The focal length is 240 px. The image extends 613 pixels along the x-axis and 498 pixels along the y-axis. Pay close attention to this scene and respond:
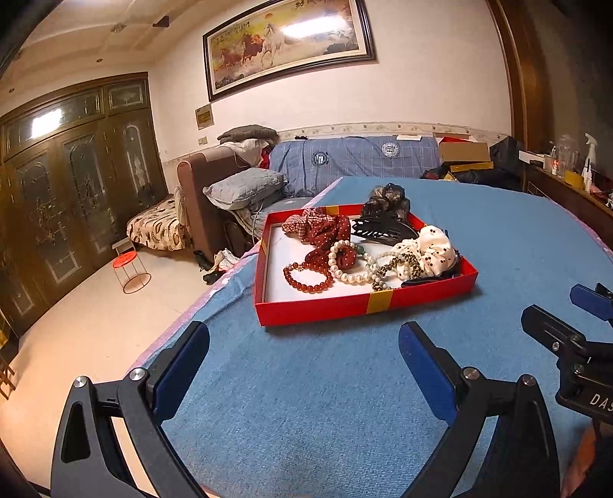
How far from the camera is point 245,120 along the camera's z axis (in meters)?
2.188

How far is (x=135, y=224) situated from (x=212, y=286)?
276.6cm

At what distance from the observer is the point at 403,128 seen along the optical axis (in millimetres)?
1628

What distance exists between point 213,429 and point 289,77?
8.032 ft

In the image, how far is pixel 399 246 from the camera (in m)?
0.300

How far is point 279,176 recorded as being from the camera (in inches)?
74.72

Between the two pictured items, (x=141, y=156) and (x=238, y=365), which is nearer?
(x=238, y=365)

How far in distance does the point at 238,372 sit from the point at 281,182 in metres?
1.890

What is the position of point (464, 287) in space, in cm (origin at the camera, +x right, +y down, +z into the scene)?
(19.6, 3.8, 23.7)

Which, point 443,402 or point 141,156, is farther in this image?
point 141,156

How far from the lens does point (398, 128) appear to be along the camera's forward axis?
1.650 meters

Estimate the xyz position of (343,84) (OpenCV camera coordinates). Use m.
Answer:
(0.342, -1.497, 1.625)

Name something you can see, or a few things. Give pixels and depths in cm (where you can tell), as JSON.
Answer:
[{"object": "dark red dotted scrunchie", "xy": [330, 230], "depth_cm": 33.8}, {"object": "dark floral scrunchie", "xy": [387, 199], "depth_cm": 39.6}, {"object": "pearl string", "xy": [351, 268]}, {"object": "cream dotted scrunchie", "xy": [433, 249], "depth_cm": 25.6}, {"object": "red tray", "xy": [326, 307], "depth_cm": 22.9}, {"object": "red bead bracelet", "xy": [307, 278]}]

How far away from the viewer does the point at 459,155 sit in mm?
1144

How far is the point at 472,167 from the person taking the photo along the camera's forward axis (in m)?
1.111

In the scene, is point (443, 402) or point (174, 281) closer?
point (443, 402)

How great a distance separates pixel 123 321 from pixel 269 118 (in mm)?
2303

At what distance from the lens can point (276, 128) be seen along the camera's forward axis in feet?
6.927
